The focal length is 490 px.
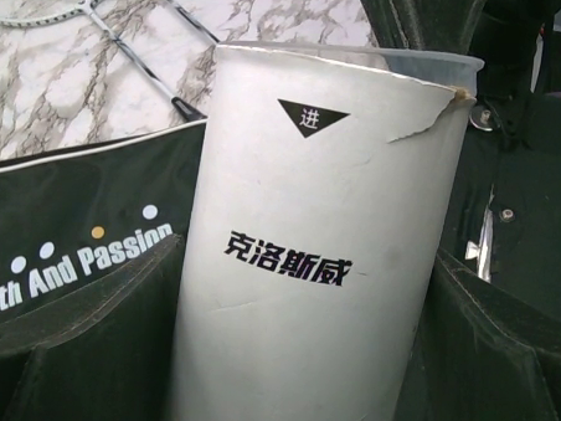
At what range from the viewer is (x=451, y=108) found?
0.094m

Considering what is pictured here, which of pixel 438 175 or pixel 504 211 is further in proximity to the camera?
pixel 504 211

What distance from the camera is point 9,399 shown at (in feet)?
0.227

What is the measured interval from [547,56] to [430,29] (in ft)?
1.380

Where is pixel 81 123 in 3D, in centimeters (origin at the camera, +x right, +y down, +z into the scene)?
(-19.4, -8.6, 48.9)

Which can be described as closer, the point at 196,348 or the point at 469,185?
the point at 196,348

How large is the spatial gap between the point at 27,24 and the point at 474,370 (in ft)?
2.078

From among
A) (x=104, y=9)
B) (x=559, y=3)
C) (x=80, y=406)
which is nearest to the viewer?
(x=80, y=406)

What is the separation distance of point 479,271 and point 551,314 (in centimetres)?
5.7

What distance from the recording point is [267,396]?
0.331 feet

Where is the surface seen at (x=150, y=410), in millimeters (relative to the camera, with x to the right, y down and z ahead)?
(-31, 47, 120)

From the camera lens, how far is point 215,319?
0.342 feet

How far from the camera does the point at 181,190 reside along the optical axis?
0.373m

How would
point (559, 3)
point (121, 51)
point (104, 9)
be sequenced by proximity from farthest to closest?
point (104, 9) → point (121, 51) → point (559, 3)

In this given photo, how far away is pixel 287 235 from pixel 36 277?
319 millimetres

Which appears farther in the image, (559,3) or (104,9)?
(104,9)

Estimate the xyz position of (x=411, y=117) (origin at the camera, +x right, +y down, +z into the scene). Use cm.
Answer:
(2.5, -1.8, 8.9)

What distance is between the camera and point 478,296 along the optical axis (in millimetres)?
97

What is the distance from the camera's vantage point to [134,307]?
0.109 meters

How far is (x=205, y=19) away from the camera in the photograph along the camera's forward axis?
1.784 feet

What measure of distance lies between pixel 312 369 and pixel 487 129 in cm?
37.4

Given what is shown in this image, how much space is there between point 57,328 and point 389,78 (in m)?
0.072

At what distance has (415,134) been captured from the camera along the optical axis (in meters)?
0.091
